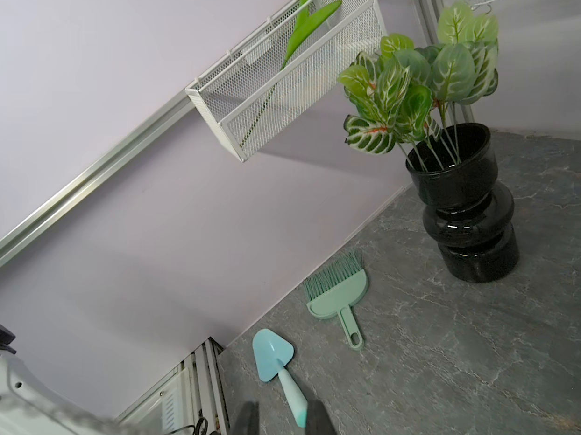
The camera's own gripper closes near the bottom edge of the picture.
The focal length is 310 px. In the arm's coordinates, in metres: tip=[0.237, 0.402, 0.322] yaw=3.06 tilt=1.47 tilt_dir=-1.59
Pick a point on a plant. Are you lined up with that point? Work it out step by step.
Plant: pixel (463, 214)
Spot straight below the gripper: below the picture
Gap right in the picture: about 0.137 m
Gap up in the picture: about 0.280 m
Picture right, in the arm's axes = (cos(yaw), sin(yaw)) = (cos(3.06), sin(3.06)) = (-0.997, 0.082)
Picture up, in the arm's axes = (-sin(yaw), cos(yaw)) = (-0.082, -0.997)
Move = gap right * picture right + gap up * picture up = 0.137 * (-0.997, 0.082) + 0.280 * (-0.082, -0.997) = (-0.160, -0.268) m
New position = tip + move = (0.237, 0.402) + (-0.160, -0.268) = (0.077, 0.134) m
Distance to move = sqrt((-0.160)^2 + (-0.268)^2) = 0.312 m
Lined up (within 0.02 m)? 0.312 >= 0.02, so no
